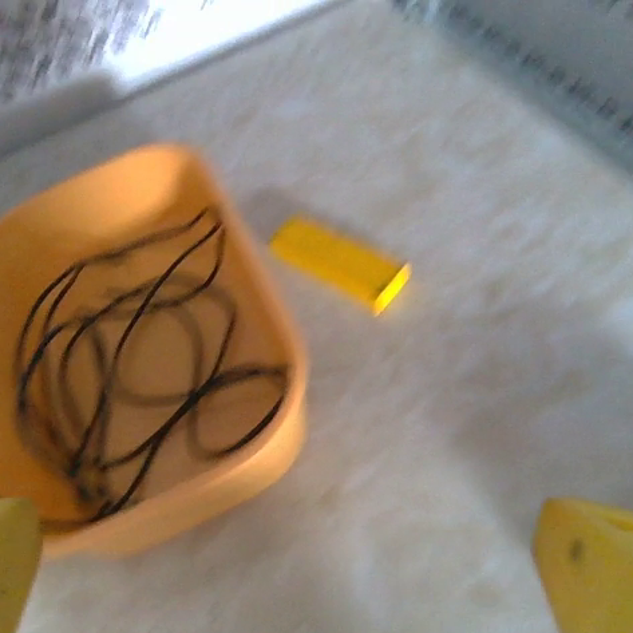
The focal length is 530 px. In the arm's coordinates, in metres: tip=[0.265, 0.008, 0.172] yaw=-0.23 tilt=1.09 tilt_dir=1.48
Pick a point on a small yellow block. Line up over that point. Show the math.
Small yellow block: at (340, 262)
Going straight down, the gripper lands at: (382, 625)
Offset right in the picture ~ -0.003 m
Offset up in the picture ~ 0.192 m
Picture right, in the arm's axes = (cos(yaw), sin(yaw)) = (cos(-0.23), sin(-0.23)) = (0.974, -0.228)
Picture up, in the arm's axes = (-sin(yaw), cos(yaw)) = (0.228, 0.974)
Move = offset right * picture right + offset up * picture up = -0.003 * (0.974, -0.228) + 0.192 * (0.228, 0.974) = (0.041, 0.188) m
New position = tip + move = (0.265, 0.008) + (0.041, 0.188) = (0.306, 0.196) m
Distance to move = sqrt(0.041**2 + 0.188**2) = 0.192 m
Already lined up (within 0.02 m)? 0.192 >= 0.02, so no
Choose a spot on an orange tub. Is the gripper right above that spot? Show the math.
Orange tub: at (190, 495)
Going straight down, the gripper lands at: (382, 625)
Offset right in the picture ~ -0.066 m
Offset up in the picture ~ 0.042 m
Picture right, in the arm's axes = (cos(yaw), sin(yaw)) = (cos(-0.23), sin(-0.23)) = (0.974, -0.228)
Picture up, in the arm's axes = (-sin(yaw), cos(yaw)) = (0.228, 0.974)
Move = offset right * picture right + offset up * picture up = -0.066 * (0.974, -0.228) + 0.042 * (0.228, 0.974) = (-0.055, 0.056) m
New position = tip + move = (0.265, 0.008) + (-0.055, 0.056) = (0.210, 0.064) m
Distance to move = sqrt((-0.055)**2 + 0.056**2) = 0.078 m
Lined up (within 0.02 m)? 0.078 >= 0.02, so no
